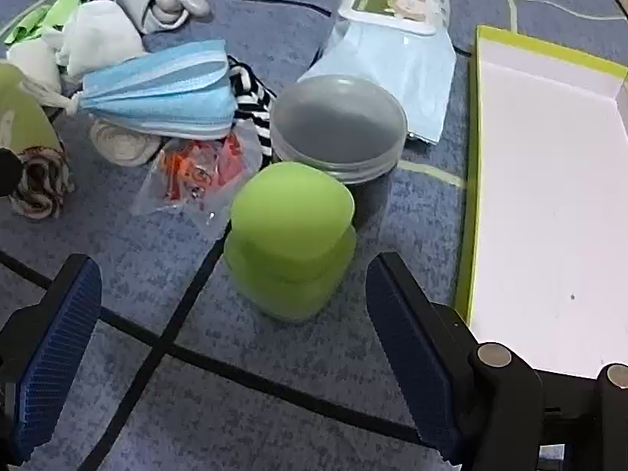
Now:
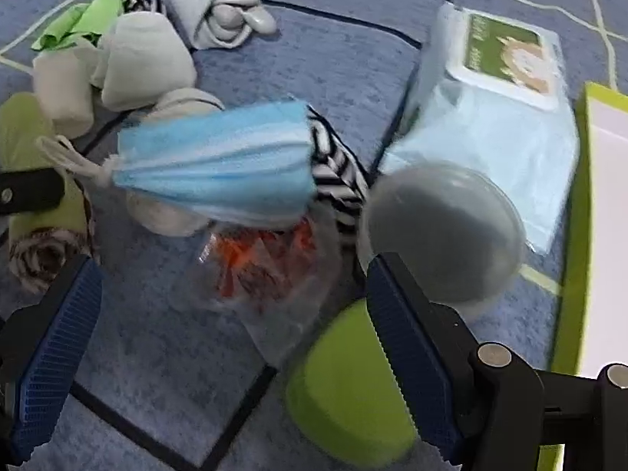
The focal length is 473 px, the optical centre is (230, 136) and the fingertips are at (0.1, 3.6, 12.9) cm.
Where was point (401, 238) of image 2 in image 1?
[302, 127]
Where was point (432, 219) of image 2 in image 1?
[327, 117]
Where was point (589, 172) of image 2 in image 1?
[477, 89]
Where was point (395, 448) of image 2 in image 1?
[324, 296]
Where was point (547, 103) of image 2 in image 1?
[425, 29]
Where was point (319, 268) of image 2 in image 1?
[246, 168]
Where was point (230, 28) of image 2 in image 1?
[171, 12]
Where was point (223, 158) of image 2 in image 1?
[162, 81]
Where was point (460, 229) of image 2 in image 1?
[350, 119]
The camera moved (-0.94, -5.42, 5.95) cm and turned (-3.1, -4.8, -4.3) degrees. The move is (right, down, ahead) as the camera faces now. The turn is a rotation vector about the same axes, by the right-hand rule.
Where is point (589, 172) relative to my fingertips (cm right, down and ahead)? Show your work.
Match in image 1: (477, 89)
Lens distortion: too large to triangulate
Depth by eye ~ 20.8 cm
Right of the camera ~ 20.1 cm
Down from the camera ~ 2.0 cm
From the fingertips = (right, down, depth) - fingertips = (20.1, 2.0, 20.8) - (0.1, 3.6, 12.9) = (20.0, -1.6, 7.9) cm
If I closed now, would that point be between the fingertips? no
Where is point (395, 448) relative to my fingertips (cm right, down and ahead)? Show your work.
Match in image 1: (324, 296)
Lens distortion: too large to triangulate
Depth by eye ~ 12.1 cm
Right of the camera ~ 5.3 cm
Down from the camera ~ 10.0 cm
From the fingertips = (right, down, depth) - fingertips = (5.3, 10.0, 12.1) - (0.1, 3.6, 12.9) = (5.2, 6.4, -0.8) cm
If I closed now, would that point be between the fingertips? no
